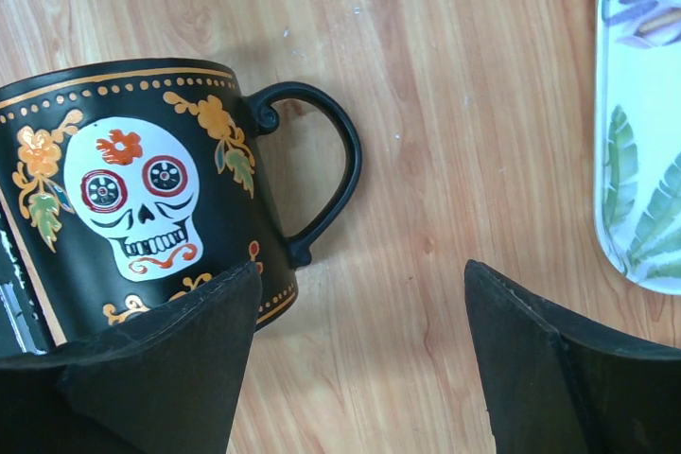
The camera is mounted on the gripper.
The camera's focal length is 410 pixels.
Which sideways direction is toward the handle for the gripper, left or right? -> left
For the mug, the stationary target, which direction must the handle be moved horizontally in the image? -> left
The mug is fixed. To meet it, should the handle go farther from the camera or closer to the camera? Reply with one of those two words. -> closer
